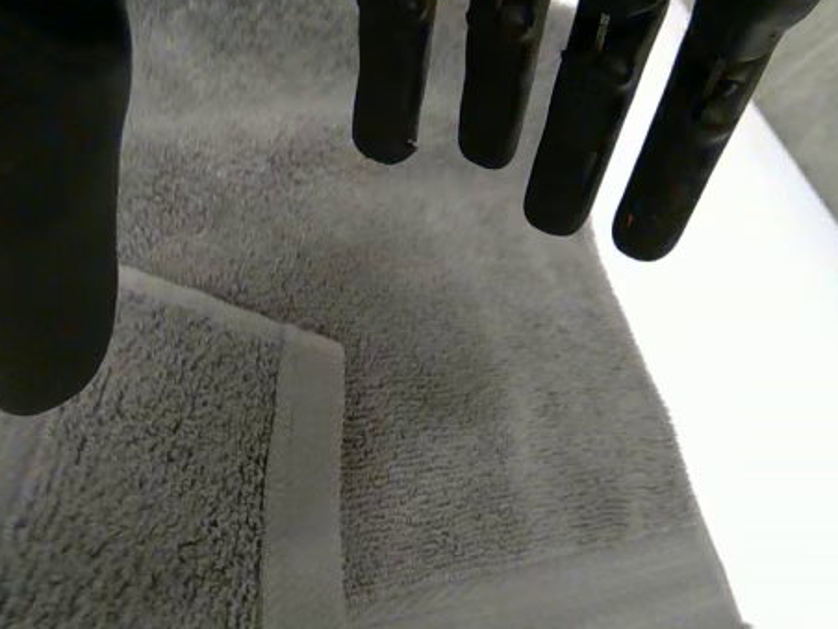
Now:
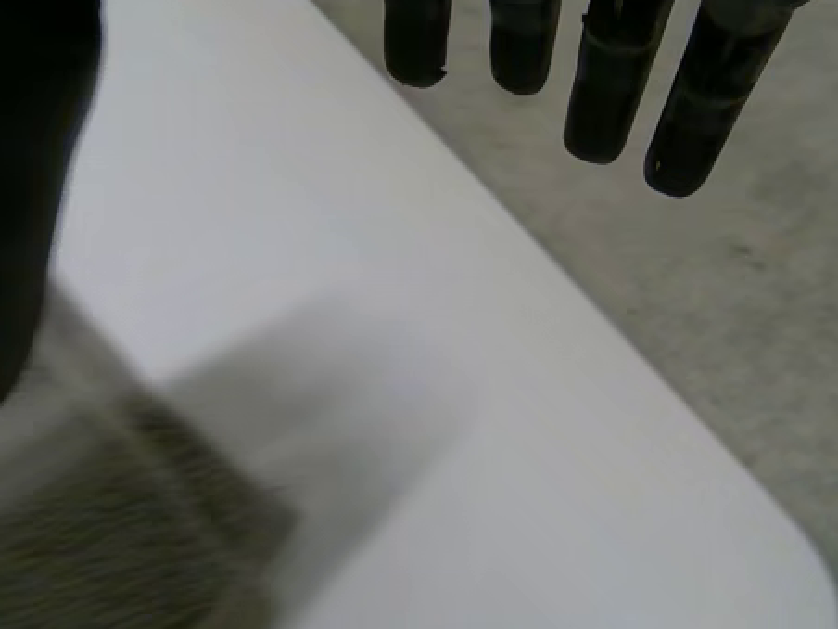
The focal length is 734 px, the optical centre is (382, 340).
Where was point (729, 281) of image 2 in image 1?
out of view
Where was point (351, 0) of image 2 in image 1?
[815, 131]
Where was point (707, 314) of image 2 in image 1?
out of view
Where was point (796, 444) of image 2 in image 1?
out of view
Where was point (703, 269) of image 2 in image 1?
out of view
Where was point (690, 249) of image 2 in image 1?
out of view
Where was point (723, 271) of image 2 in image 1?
out of view
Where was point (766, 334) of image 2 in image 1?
out of view
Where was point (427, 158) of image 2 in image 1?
out of view
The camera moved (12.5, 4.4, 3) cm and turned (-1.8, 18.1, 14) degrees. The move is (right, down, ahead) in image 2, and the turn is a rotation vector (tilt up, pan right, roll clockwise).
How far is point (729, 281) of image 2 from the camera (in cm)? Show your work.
Match in image 1: out of view, so can't triangulate
Estimated depth ≈ 54.4 cm
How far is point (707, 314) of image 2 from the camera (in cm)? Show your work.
Match in image 1: out of view, so can't triangulate
Estimated depth ≈ 55.9 cm
